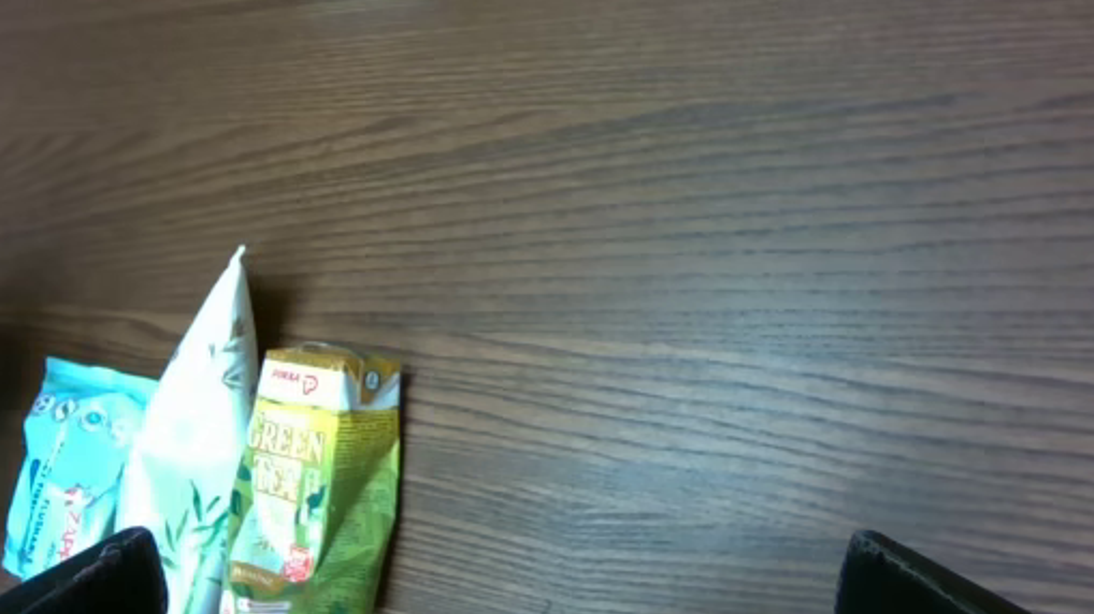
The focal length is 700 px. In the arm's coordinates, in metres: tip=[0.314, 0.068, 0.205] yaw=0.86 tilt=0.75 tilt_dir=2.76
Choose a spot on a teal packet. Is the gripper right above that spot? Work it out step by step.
Teal packet: at (84, 419)
Where the gripper would land: (642, 526)
Offset right in the picture: about -0.284 m
Offset up in the picture: about 0.049 m
Picture right, in the arm's axes = (cos(yaw), sin(yaw)) = (cos(0.86), sin(0.86)) = (0.652, 0.758)
Picture up, in the arm's axes = (-sin(yaw), cos(yaw)) = (-0.758, 0.652)
Move = offset right * picture right + offset up * picture up = -0.284 * (0.652, 0.758) + 0.049 * (-0.758, 0.652) = (-0.222, -0.183) m
Target = tip + move = (0.314, 0.068) + (-0.222, -0.183) = (0.092, -0.115) m
Distance to move = sqrt((-0.222)^2 + (-0.183)^2) = 0.288 m
Lined up (within 0.02 m)? 0.288 >= 0.02, so no
